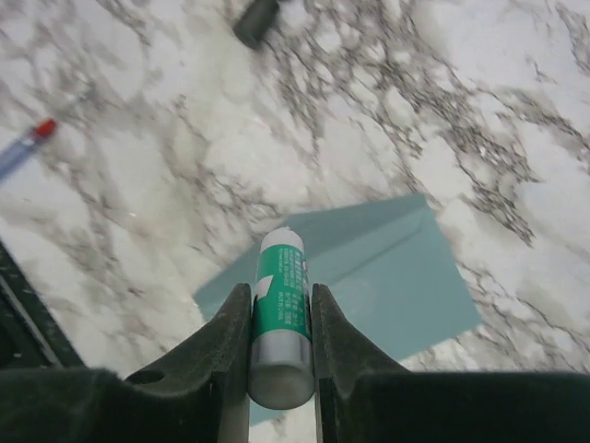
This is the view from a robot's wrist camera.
Let me know the depth of the glue stick at pixel column 282, row 259.
(A) 15 cm (B) 32 cm

A

Checking: how far is the point at column 294, row 341 from my camera right now?
(A) 6 cm (B) 12 cm

B

i need the depth for the envelope at pixel column 378, row 268
(A) 18 cm (B) 37 cm

B

What's the depth of the point at column 124, row 362 in this frame?
(A) 69 cm (B) 38 cm (C) 125 cm

B

